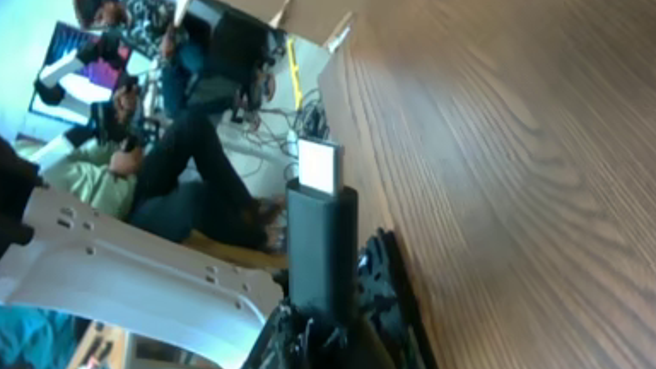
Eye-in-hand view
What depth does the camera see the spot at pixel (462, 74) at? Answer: Roughly 58.7 centimetres.
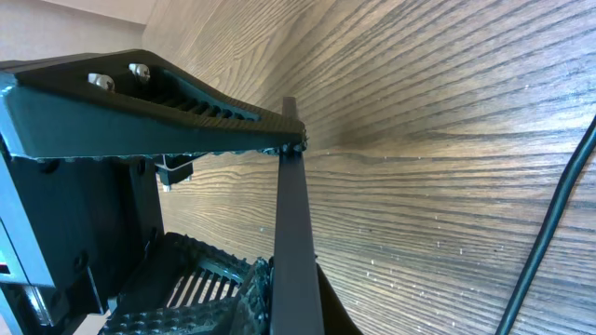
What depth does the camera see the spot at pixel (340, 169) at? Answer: Roughly 23.3 centimetres.
